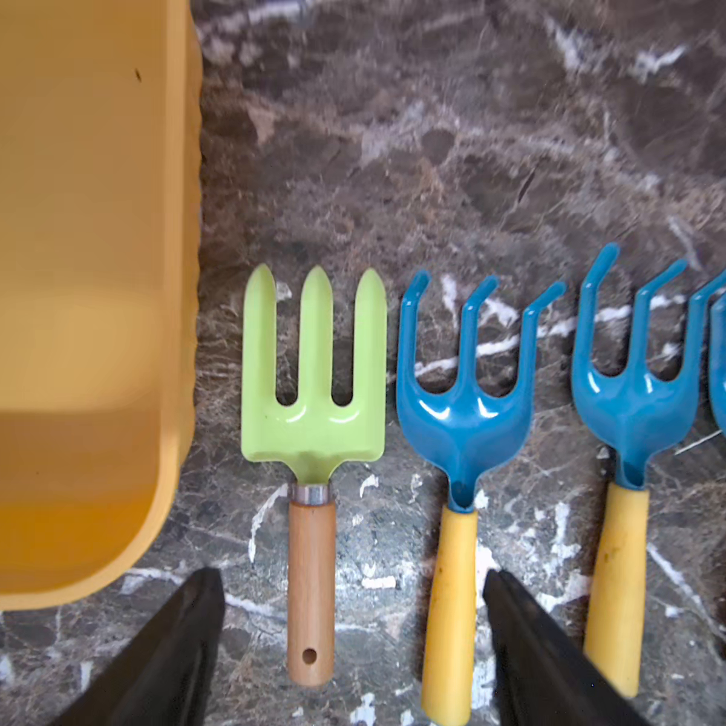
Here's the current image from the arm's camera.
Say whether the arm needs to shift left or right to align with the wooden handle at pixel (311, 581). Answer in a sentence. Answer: To reach the wooden handle at pixel (311, 581), the hand has to go left.
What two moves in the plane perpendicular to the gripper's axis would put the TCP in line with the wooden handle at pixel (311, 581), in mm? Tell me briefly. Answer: The gripper should go 19 mm left and 78 mm down.
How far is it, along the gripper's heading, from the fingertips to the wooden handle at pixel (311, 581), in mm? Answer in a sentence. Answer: Along the tool axis, the wooden handle at pixel (311, 581) sits beyond the tool tip by 59 mm.
